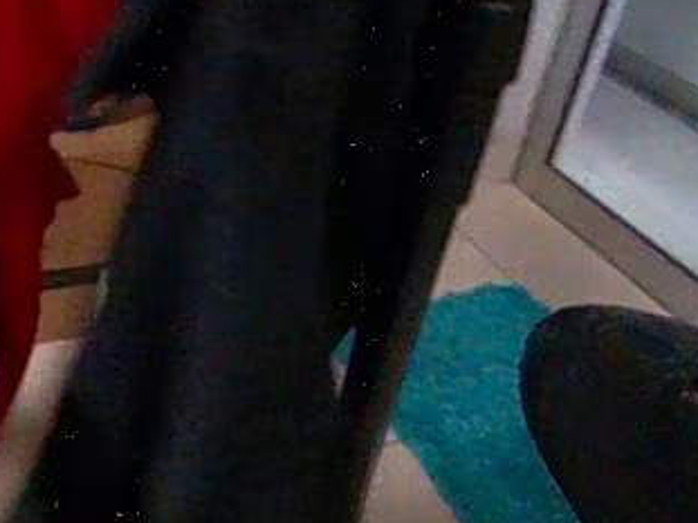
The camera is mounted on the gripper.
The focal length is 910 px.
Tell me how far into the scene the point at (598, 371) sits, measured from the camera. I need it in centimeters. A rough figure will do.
9 cm

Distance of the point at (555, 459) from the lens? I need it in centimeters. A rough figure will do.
10 cm

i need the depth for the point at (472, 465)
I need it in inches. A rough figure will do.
42 in

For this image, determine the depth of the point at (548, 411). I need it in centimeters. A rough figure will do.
10 cm

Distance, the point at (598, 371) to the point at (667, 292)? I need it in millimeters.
1336 mm

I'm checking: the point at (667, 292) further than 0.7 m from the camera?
yes

